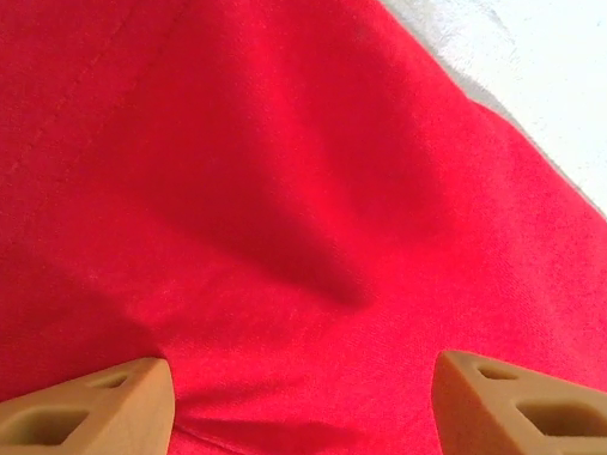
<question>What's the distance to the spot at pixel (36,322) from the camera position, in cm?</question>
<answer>The depth is 8.6 centimetres.</answer>
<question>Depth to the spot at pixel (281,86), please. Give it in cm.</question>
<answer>Somewhere near 9.5 centimetres.</answer>
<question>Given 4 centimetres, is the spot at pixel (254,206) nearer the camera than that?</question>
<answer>No</answer>
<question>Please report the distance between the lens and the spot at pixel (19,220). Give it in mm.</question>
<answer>About 81 millimetres from the camera.</answer>
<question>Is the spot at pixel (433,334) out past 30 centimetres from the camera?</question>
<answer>No</answer>
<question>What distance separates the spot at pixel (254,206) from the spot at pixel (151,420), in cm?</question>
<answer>Around 4.5 centimetres.</answer>
